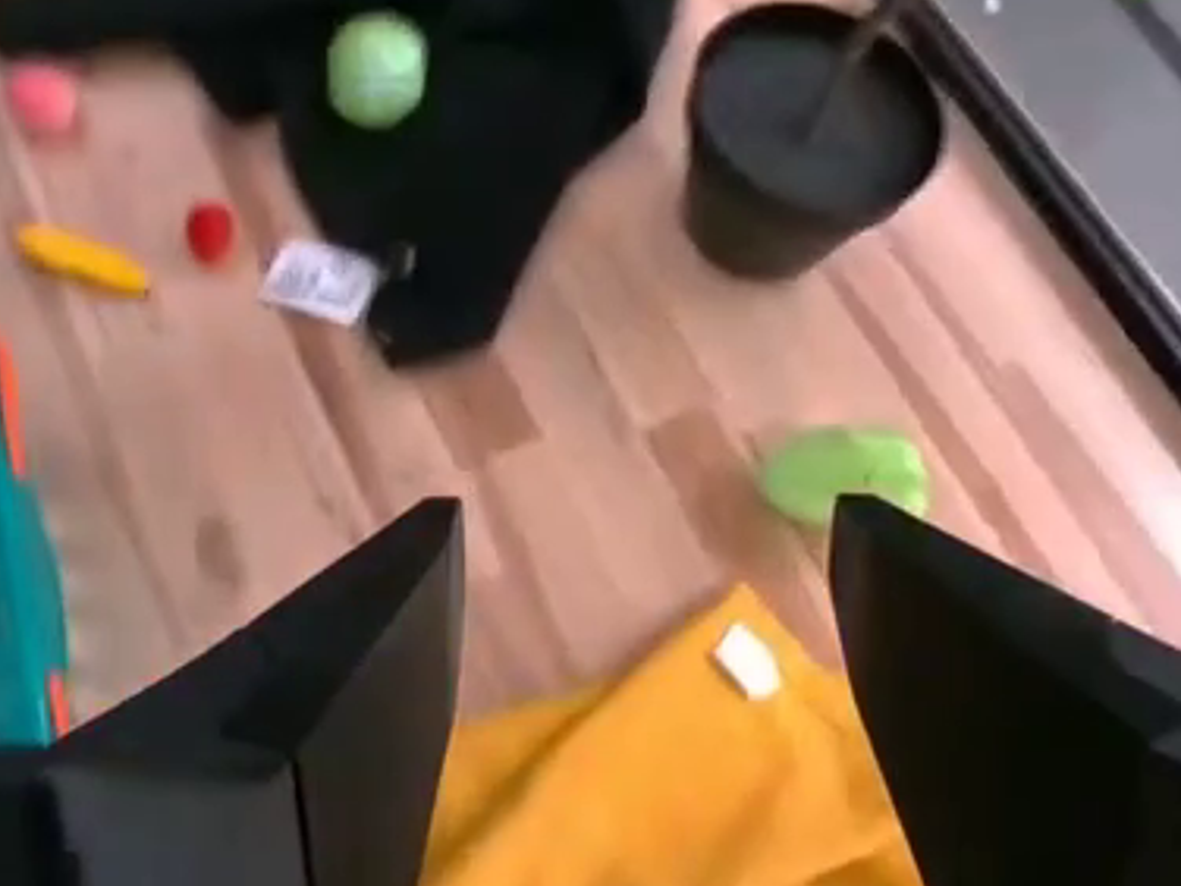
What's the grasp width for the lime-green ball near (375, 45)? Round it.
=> 5 cm.
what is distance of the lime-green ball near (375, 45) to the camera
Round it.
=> 51 cm.
